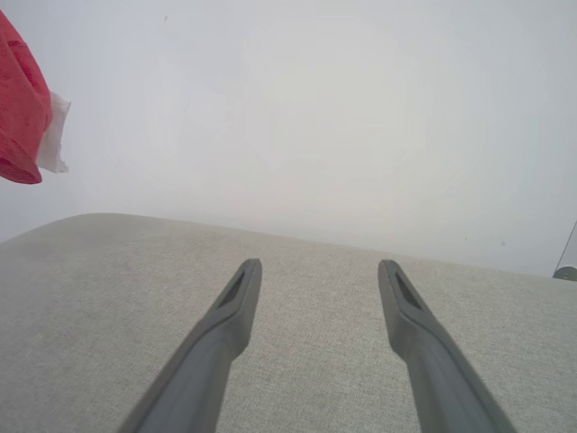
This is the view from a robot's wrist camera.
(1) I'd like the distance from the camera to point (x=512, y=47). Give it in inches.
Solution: The depth is 15.2 inches.
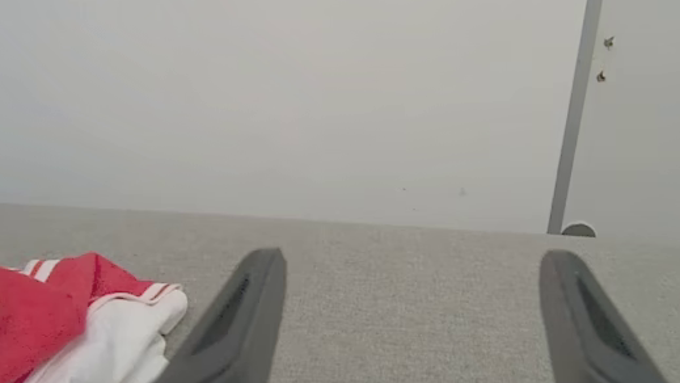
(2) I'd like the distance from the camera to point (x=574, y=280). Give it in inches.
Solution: The depth is 3.7 inches.
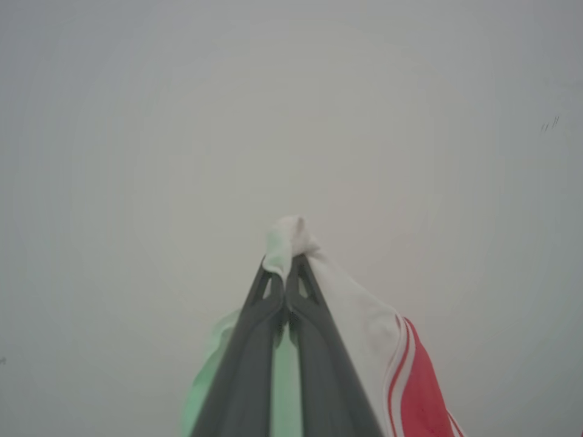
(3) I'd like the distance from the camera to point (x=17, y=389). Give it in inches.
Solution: The depth is 7.5 inches.
